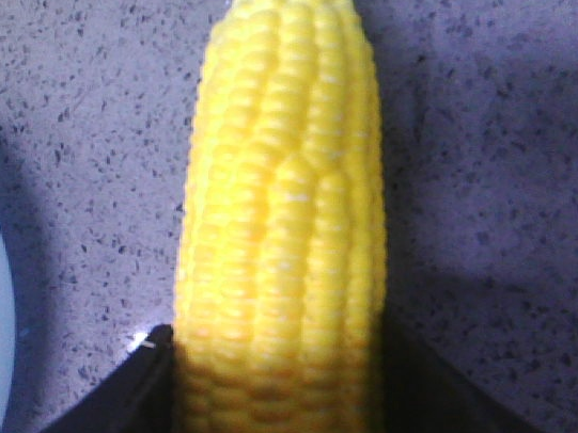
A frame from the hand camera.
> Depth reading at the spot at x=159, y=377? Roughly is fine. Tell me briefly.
9 cm, roughly.
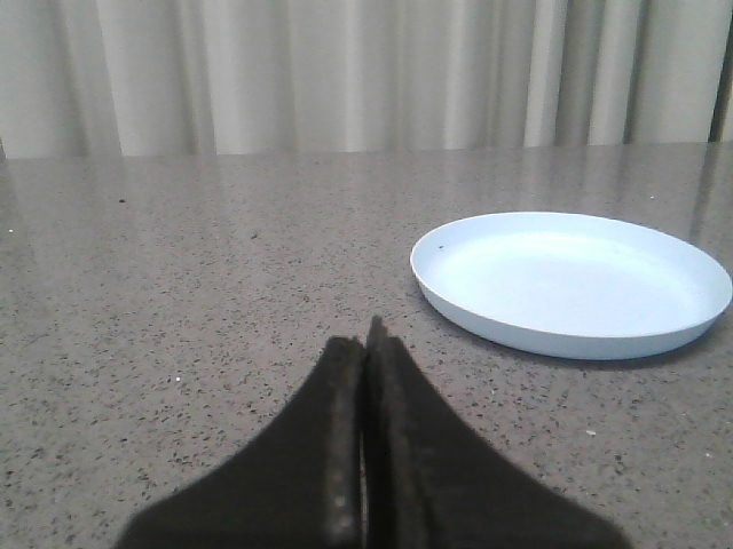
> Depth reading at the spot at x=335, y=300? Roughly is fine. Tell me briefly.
35 cm, roughly.
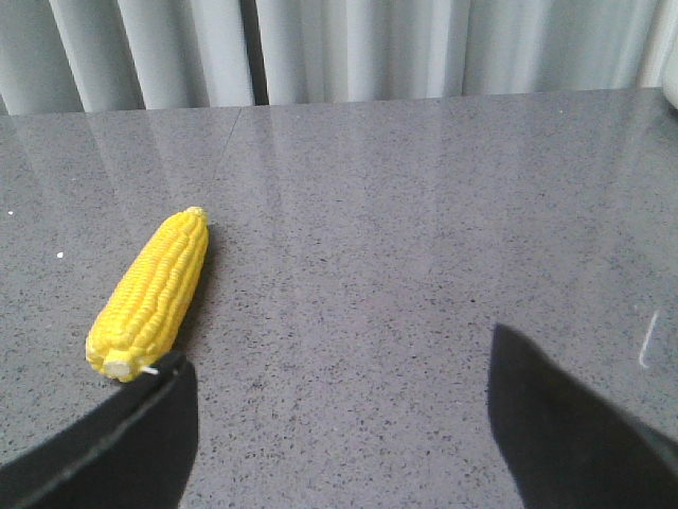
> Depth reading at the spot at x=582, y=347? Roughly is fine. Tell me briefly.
35 cm, roughly.
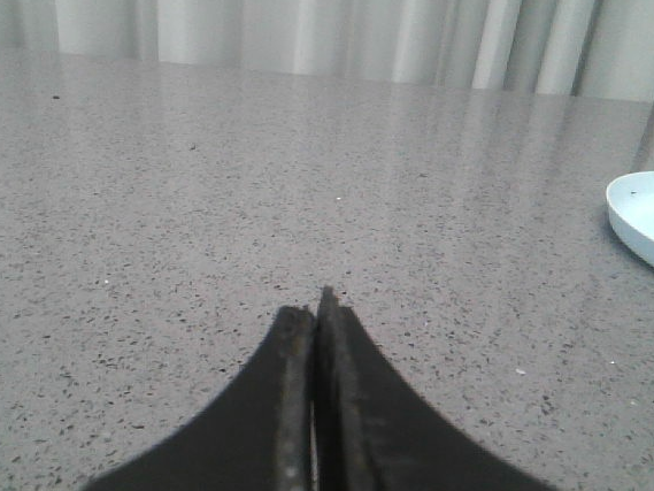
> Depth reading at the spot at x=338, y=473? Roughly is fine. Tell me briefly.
8 cm, roughly.
